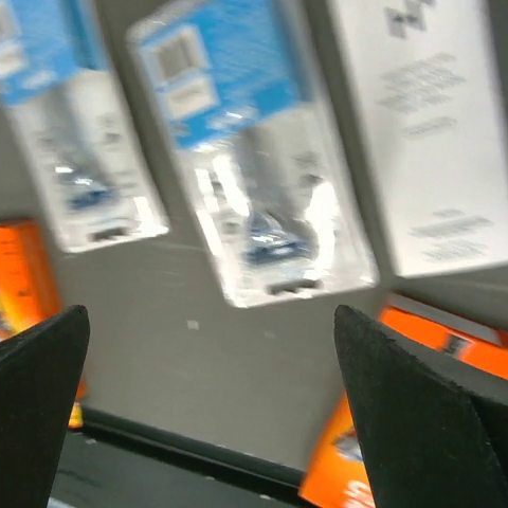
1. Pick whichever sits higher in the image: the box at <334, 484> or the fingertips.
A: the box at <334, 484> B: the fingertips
B: the fingertips
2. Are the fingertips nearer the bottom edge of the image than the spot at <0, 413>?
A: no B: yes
A: no
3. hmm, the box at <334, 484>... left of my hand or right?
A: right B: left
A: right
